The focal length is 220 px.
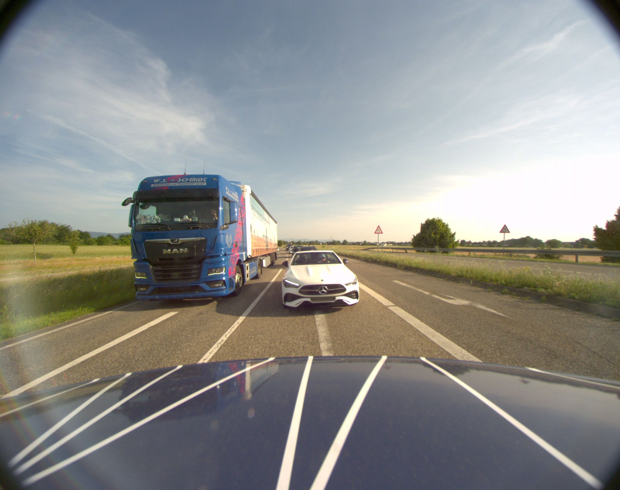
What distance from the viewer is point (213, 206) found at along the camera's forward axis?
229 inches

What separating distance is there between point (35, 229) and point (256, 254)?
25267 mm

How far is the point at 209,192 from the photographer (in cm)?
584

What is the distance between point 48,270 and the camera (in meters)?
18.7

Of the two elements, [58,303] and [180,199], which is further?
[58,303]

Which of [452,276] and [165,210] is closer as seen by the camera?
[165,210]

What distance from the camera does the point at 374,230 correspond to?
18.6m

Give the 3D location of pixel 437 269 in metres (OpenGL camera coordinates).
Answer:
(5.68, -1.01, -9.82)

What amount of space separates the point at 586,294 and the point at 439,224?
98.4 feet

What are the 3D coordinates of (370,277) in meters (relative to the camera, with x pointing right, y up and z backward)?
(2.92, -1.46, -10.75)

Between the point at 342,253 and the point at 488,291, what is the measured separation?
22739 millimetres

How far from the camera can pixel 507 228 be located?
18.4 m

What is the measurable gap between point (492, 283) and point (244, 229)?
347 inches

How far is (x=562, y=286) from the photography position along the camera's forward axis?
5.60 m

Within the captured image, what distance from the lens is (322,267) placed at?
713cm

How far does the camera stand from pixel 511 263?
14474mm

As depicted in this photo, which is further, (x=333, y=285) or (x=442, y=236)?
(x=442, y=236)

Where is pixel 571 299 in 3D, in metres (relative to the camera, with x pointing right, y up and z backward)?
(5.99, -1.20, -5.01)

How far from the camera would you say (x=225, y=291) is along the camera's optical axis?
590 centimetres

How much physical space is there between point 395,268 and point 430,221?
2375 centimetres

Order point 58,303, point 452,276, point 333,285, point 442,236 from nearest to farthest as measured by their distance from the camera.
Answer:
point 333,285
point 58,303
point 452,276
point 442,236

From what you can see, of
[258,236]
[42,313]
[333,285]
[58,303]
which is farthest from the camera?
[258,236]

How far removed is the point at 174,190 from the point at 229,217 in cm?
154
